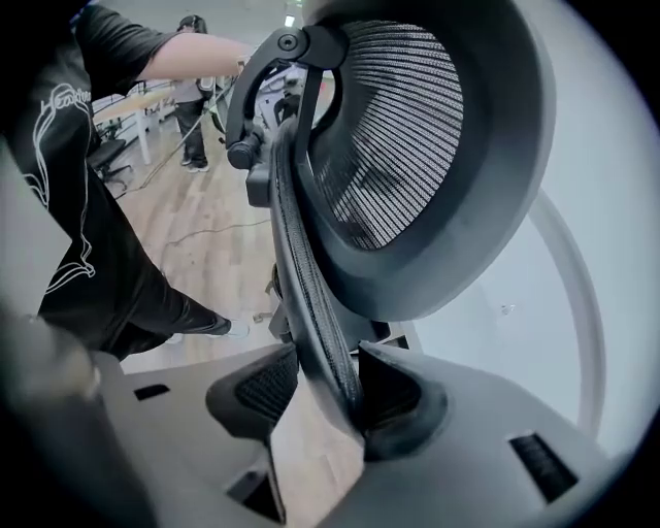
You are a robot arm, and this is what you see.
Q: How much distance separates the camera from the spot at (265,234) (meters)? No need to be exact. Reply in plain English.
A: Roughly 1.22 m from the viewpoint.
Q: What's the z-distance of the spot at (202,304) from the camera (meters)? No need to be exact. Reply in plain English.
A: Maybe 0.80 m.
Q: What's the depth of the spot at (258,271) in this frame (meters)? No need to be exact. Reply in plain English.
A: Approximately 1.06 m.
Q: What distance separates the spot at (221,281) from the camera (meters)? No need to be exact. Reply in plain English.
A: The spot at (221,281) sits about 0.92 m away.
Q: the camera and the spot at (229,250) more than 0.63 m apart? True or false?
A: true
